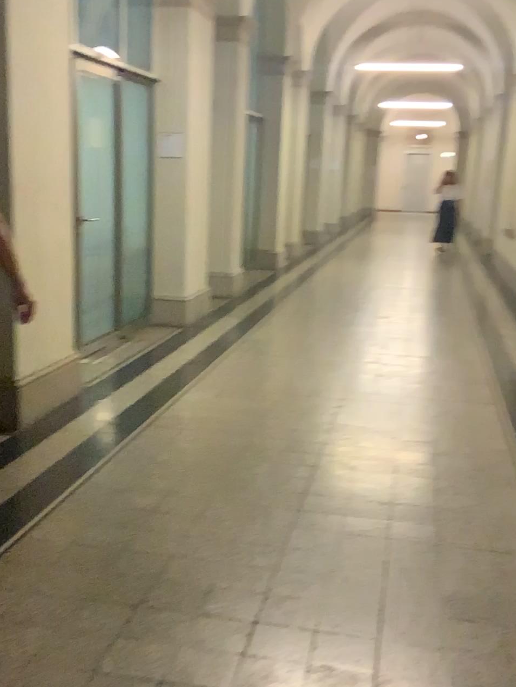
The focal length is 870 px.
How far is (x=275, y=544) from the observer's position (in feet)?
11.1

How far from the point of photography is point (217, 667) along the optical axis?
252cm

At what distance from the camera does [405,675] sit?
253 centimetres

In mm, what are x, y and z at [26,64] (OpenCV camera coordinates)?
(-1208, -1455, 4560)

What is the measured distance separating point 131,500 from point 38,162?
200 cm

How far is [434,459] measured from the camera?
176 inches

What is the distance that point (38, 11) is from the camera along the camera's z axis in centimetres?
459

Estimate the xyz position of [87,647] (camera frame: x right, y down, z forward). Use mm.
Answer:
(-519, 925, 2602)

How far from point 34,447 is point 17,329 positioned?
75 cm

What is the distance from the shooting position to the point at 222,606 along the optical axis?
2895mm

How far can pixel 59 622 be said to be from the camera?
8.98 feet

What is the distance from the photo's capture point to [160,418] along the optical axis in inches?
194

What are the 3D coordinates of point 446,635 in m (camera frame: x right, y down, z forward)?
(0.61, 0.94, 2.77)

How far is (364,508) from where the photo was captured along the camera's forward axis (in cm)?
380
